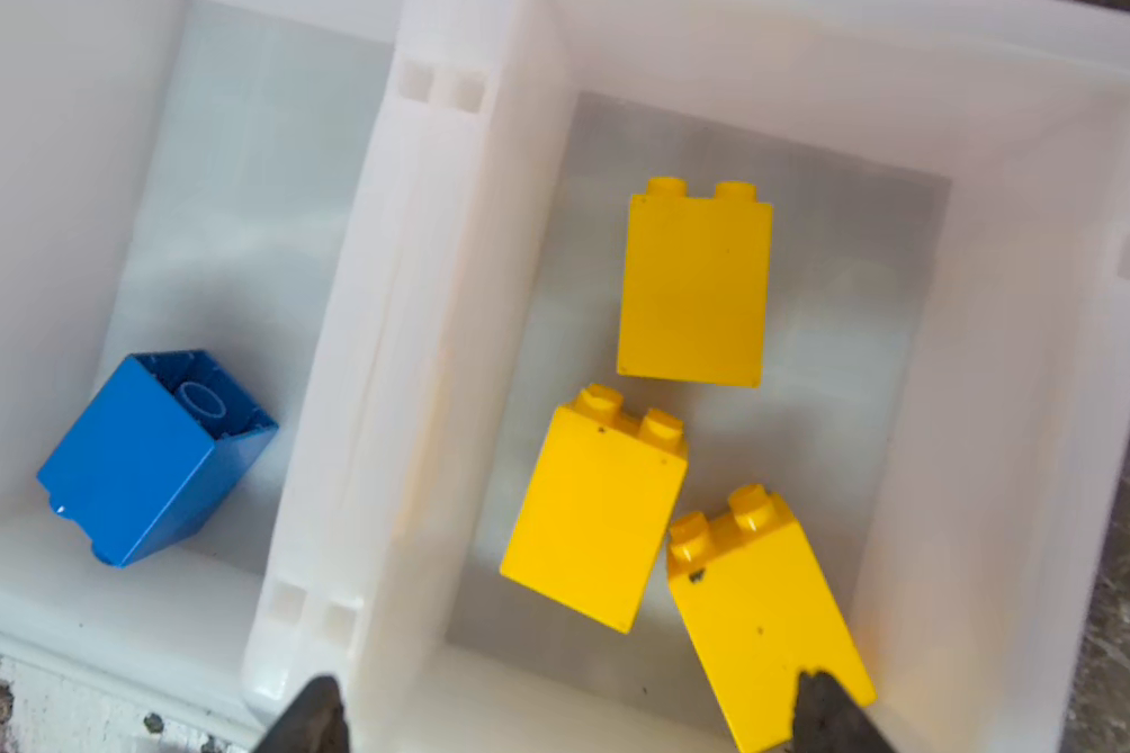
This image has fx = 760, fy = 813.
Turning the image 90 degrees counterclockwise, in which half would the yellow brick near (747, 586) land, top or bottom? Top
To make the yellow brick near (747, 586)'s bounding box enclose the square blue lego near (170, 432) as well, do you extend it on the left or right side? Left
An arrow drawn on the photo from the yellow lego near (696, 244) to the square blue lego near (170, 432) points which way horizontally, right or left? Left
